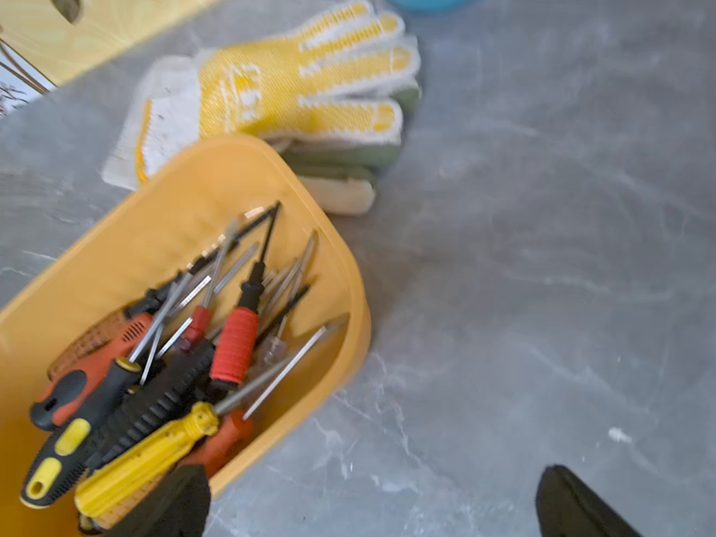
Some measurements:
How far does the red-grip screwdriver @ (233,345) lie from the point of view of this shot?
(A) 214 millimeters
(B) 394 millimeters
Answer: A
Please tell me whether point (38,183) or point (172,391) is farther from the camera.
(A) point (172,391)
(B) point (38,183)
Answer: B
Give the range difference of point (316,261) relative to the yellow-handled screwdriver @ (148,462).
(A) 62 millimeters
(B) 40 millimeters
Answer: A
What's the distance to point (507,369) from the camera position?
(A) 455 millimeters
(B) 209 millimeters
Answer: B
